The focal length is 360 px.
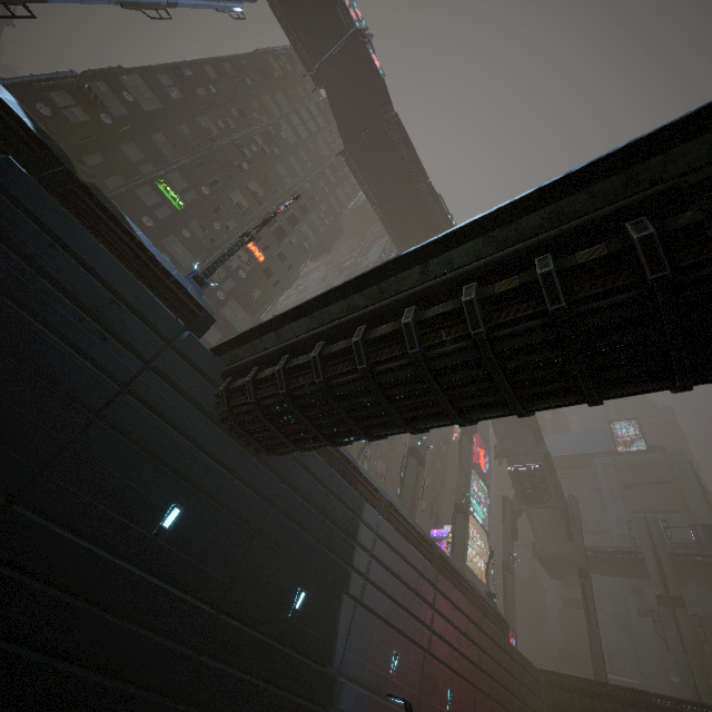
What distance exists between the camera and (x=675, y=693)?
3884 centimetres

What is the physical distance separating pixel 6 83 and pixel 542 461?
53.0 meters

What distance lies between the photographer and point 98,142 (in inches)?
888

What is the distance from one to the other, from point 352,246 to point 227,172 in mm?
32288

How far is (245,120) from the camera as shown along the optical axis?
34.8 m

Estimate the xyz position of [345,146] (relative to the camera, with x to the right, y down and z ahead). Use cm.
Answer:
(-93, -1838, 3120)

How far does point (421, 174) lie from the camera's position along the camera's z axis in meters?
31.5

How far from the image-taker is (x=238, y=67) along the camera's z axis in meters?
33.7

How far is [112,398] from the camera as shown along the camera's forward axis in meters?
9.38

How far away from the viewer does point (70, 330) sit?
896 cm

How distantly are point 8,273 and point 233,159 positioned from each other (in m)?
25.3

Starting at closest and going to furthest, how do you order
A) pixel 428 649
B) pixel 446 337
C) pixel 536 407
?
pixel 446 337
pixel 536 407
pixel 428 649

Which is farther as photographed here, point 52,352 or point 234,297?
point 234,297

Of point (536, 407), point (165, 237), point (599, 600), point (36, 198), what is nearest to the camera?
point (536, 407)

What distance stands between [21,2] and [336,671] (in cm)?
2923

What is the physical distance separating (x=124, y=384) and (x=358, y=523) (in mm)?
10893

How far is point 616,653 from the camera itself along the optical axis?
46094 mm

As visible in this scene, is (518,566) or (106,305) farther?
(518,566)

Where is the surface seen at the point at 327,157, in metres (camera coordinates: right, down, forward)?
(-3.68, -25.76, 46.19)

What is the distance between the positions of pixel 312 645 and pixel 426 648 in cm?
782

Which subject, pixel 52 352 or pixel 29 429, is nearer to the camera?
pixel 29 429

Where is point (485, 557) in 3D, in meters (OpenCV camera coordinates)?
(17.84, 27.79, 49.00)

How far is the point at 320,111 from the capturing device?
44.6 metres
